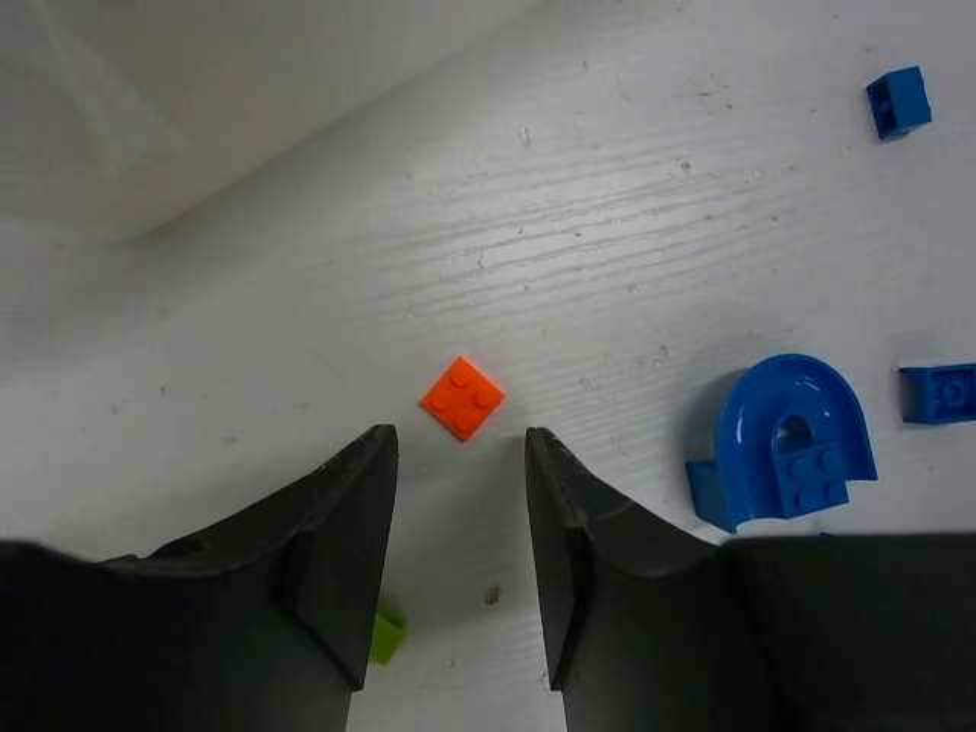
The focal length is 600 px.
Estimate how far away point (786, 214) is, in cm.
16.5
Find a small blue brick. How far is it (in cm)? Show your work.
Position in the image: (900, 99)
Edges: (891, 72), (907, 132)
Size in pixels = √((907 − 891)² + (132 − 72)²) = 62 px
Physical size ≈ 1.7 cm
Depth = focal length × physical size / size in pixels = 600 × 1.7 / 62 = 16.5 cm
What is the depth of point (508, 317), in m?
0.158
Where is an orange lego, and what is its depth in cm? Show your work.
Position in the image: (462, 400)
Edges: (442, 422), (482, 376)
Size in pixels = √((482 − 442)² + (422 − 376)²) = 61 px
Physical size ≈ 1.6 cm
Depth = focal length × physical size / size in pixels = 600 × 1.6 / 61 = 15.7 cm
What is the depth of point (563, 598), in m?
0.090
